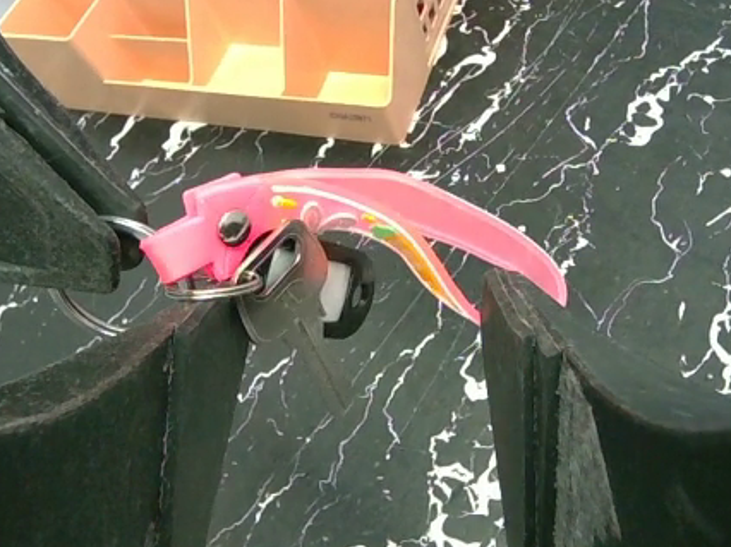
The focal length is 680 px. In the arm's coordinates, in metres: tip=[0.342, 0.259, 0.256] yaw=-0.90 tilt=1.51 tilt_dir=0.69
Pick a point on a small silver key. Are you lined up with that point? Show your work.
Small silver key: pixel (283, 311)
Going straight down, the gripper lands at: (379, 306)
Error right in the image: about -0.015 m
Error up in the image: about -0.010 m
Image right, in the arm's axes = (cos(yaw), sin(yaw)) = (cos(-0.90), sin(-0.90)) = (0.622, -0.783)
Image up, in the arm's axes = (-sin(yaw), cos(yaw)) = (0.783, 0.622)
Move = error right * image right + error up * image up = -0.015 * (0.622, -0.783) + (-0.010) * (0.783, 0.622) = (-0.017, 0.006) m
Goal = tip + move = (0.342, 0.259) + (-0.017, 0.006) = (0.325, 0.265) m
Length of the move = sqrt((-0.017)^2 + 0.006^2) = 0.018 m
Lined up (within 0.02 m)? 0.018 < 0.02, so yes
